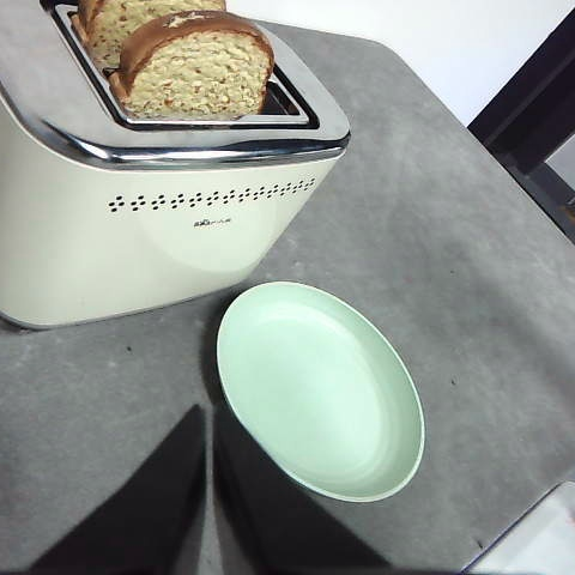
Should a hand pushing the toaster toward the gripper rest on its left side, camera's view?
yes
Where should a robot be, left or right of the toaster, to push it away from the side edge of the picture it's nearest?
left
